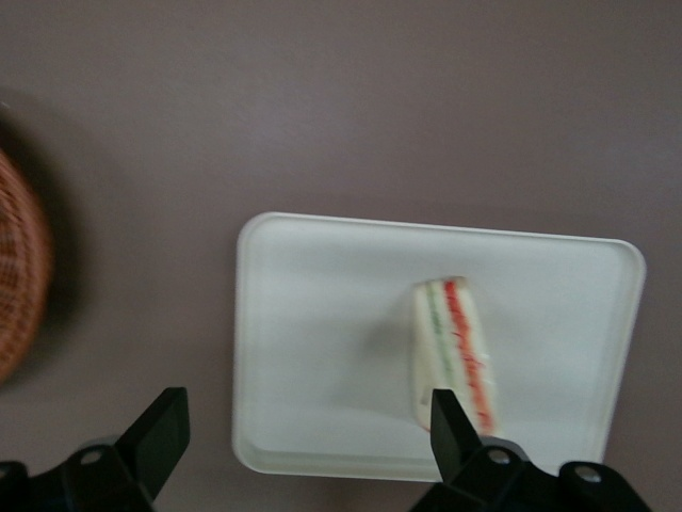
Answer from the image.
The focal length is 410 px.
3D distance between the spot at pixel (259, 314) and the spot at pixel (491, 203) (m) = 0.239
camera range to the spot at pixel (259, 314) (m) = 0.392
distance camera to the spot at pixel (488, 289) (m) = 0.393
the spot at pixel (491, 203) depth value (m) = 0.378
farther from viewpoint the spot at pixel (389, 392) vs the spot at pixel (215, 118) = spot at pixel (389, 392)
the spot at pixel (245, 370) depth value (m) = 0.403
